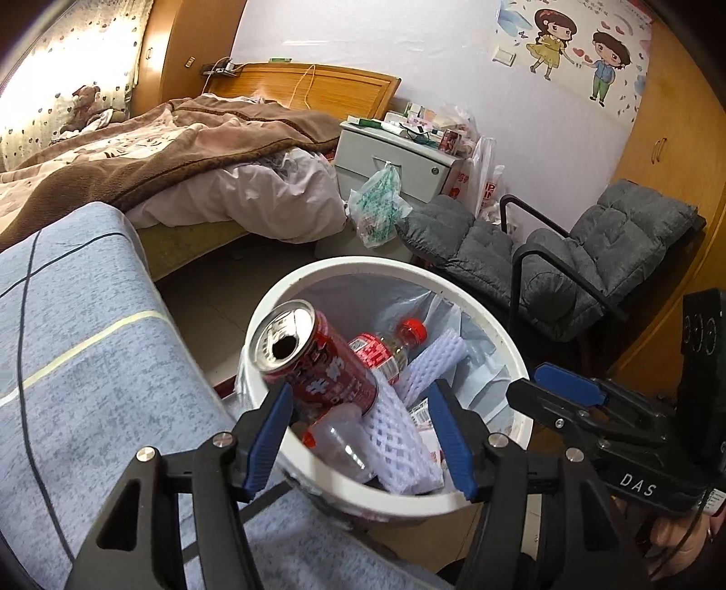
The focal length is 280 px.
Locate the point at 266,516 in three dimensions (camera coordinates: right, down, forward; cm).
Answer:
(-4.5, 10.0, 10.4)

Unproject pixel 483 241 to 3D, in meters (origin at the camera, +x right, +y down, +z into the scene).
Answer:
(0.294, -0.167, 0.599)

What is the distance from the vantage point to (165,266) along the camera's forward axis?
54.5cm

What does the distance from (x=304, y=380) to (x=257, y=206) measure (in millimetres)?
657

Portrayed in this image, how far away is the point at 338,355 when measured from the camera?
15.8cm

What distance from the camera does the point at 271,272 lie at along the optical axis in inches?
40.34

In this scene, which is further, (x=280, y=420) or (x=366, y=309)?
(x=366, y=309)

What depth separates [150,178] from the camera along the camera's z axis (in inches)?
15.74

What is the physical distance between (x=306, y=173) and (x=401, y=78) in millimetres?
742

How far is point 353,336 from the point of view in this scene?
0.307 m

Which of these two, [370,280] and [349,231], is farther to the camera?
[349,231]

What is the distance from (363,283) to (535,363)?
1.502ft

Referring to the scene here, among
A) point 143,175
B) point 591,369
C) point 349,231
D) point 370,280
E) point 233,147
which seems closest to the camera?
point 370,280

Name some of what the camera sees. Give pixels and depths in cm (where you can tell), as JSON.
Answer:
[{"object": "clear plastic cup", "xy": [340, 443]}, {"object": "red-capped bottle", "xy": [390, 347], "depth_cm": 25.7}, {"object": "blue-grey cloth", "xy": [90, 386]}, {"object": "white trash bin", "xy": [494, 327], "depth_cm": 26.2}, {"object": "red soda can", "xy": [313, 359], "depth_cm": 14.3}]

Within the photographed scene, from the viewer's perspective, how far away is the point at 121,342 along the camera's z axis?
0.459 ft

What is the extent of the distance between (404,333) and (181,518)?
264 mm

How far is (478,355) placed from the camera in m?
0.277

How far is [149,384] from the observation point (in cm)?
13.0
